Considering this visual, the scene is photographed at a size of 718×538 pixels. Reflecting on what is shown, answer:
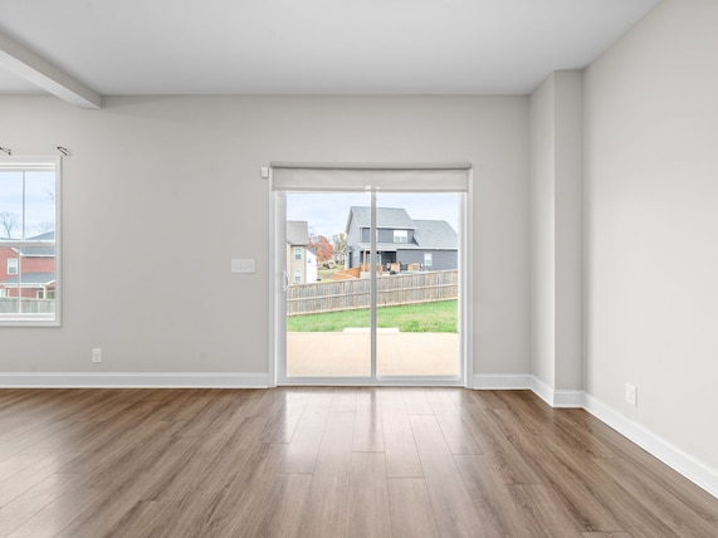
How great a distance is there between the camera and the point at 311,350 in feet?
15.8

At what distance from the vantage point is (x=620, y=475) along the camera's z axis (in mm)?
2703

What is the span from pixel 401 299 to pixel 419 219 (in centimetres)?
81

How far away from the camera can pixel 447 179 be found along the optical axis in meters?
4.68

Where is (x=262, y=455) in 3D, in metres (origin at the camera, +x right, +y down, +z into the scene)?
(-0.59, 1.14, 3.01)

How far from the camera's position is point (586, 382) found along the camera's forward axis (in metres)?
3.98

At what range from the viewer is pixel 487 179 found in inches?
182

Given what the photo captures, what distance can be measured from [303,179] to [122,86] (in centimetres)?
178

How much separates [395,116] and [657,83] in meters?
2.23

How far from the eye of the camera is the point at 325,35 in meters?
3.42

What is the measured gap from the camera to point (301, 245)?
4830 mm

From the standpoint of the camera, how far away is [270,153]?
468cm

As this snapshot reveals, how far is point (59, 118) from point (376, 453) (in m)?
4.26

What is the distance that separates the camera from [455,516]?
7.45 feet

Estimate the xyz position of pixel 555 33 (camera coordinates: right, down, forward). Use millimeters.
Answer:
(1360, -1633, 3370)

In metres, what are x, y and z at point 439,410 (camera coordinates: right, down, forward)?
(0.65, 1.14, 3.94)

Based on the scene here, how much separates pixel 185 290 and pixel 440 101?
3010 millimetres

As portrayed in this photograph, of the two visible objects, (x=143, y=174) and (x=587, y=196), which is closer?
(x=587, y=196)

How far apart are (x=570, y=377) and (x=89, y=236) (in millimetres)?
4520

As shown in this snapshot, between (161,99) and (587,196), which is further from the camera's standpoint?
(161,99)
